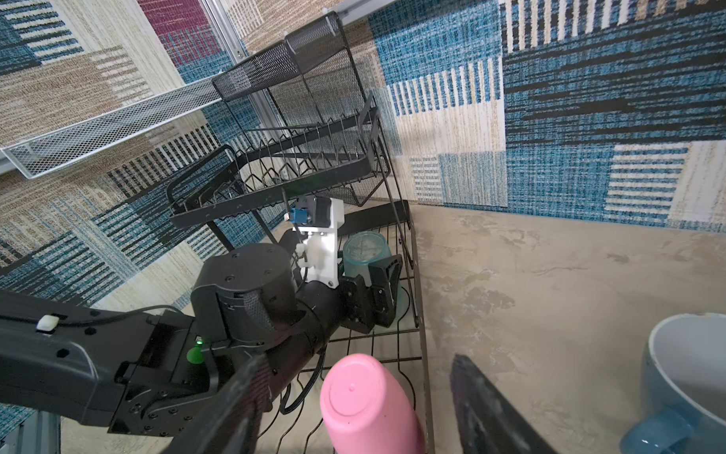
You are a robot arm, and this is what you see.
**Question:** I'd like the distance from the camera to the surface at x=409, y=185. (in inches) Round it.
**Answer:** I'd estimate 26 inches.

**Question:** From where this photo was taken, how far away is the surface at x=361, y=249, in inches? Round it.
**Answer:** 14 inches from the camera.

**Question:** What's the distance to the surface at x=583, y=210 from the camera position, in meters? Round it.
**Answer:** It's about 0.46 meters away.

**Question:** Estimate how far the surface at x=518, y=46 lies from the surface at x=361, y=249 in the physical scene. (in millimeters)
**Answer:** It comes to 355 millimeters.

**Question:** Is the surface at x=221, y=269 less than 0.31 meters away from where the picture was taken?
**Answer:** Yes.

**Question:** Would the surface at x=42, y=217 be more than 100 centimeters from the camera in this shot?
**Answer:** No.

